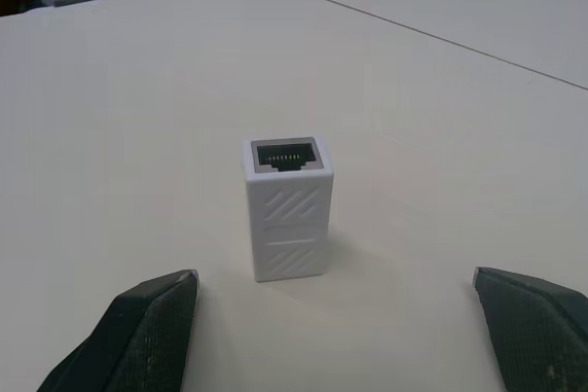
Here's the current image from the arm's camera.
Could you tell me how long the white coupler @ (287, 208) is in the real world (centimetres)? Leave out the unit.
3.6
The white coupler @ (287, 208): how wide (centimetres)? Leave out the unit.
1.9
How far does the camera sit from the white coupler @ (287, 208) (centimetres)? Leave out the unit.
9.3
